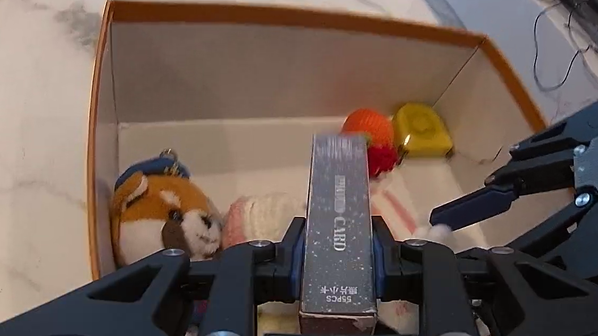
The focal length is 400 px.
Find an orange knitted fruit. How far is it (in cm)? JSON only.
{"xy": [363, 120], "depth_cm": 31.3}
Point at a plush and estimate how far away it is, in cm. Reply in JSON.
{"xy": [159, 209], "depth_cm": 18.5}
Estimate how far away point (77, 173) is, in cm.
23.5
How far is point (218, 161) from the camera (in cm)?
28.6
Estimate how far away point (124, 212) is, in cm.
17.6
